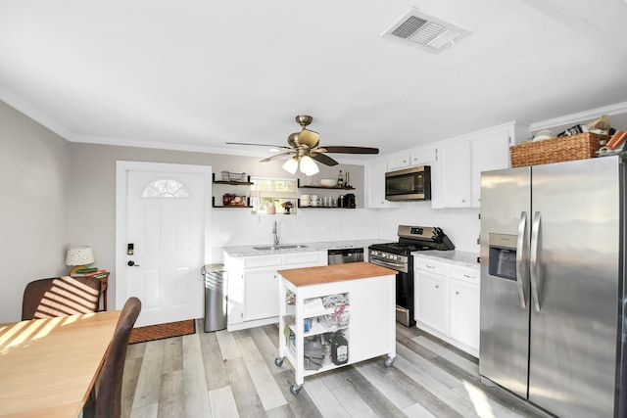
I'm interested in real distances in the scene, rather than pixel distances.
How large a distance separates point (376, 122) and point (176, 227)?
9.36ft

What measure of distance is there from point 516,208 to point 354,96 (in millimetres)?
1528

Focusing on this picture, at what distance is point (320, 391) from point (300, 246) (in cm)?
214

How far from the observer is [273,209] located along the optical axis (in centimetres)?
421

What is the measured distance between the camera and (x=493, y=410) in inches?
82.5

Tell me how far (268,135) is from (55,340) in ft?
8.15

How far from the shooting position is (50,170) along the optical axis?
2.86 meters

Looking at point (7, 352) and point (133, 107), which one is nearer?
point (7, 352)

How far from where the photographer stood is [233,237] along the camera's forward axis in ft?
13.4

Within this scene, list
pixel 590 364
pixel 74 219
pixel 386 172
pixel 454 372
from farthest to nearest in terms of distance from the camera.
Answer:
pixel 386 172 > pixel 74 219 > pixel 454 372 > pixel 590 364

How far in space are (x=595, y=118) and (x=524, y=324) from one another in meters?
1.88

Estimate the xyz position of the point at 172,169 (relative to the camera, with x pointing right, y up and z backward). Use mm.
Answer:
(-1848, 515, -3779)

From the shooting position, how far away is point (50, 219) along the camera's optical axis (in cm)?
285

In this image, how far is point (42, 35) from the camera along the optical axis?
4.79 feet

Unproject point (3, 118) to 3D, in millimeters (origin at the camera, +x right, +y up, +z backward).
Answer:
(-2304, 670, -2137)

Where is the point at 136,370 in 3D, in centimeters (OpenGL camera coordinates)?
(-161, -147, -262)

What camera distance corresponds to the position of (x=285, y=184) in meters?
4.44

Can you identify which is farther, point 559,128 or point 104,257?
point 104,257

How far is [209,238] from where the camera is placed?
12.9 feet

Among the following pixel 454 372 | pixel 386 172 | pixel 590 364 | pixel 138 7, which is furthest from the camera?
pixel 386 172

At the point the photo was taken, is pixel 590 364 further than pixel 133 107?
No

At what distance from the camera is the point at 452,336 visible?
10.0ft

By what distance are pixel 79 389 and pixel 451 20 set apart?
2.23 m
